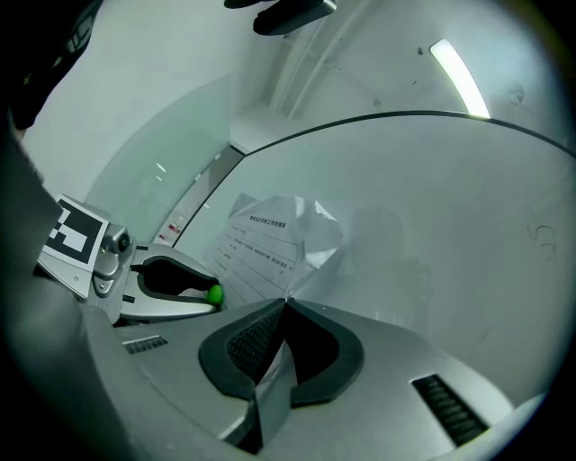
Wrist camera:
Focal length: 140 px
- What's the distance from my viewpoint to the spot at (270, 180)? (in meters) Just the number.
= 0.26
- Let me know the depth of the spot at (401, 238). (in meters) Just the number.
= 0.09
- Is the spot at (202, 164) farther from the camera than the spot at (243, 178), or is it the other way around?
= spot at (202, 164)
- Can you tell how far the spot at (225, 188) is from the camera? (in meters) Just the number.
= 0.41
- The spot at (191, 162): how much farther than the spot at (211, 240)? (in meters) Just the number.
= 0.85
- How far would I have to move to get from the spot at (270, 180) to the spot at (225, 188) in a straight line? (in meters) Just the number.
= 0.23
